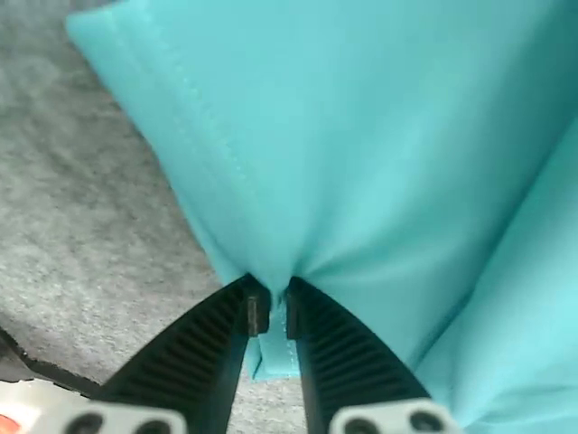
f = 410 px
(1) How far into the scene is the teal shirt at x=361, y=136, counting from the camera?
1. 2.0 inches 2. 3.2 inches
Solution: 2.
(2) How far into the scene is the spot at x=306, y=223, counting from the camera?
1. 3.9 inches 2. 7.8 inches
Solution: 1.
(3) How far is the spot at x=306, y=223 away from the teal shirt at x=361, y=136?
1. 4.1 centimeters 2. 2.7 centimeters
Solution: 2.
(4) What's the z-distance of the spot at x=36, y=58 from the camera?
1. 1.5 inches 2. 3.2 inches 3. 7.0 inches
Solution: 2.
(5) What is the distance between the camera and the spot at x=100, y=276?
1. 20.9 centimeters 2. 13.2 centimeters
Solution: 2.
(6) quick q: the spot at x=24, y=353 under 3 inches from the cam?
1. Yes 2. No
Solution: 2.
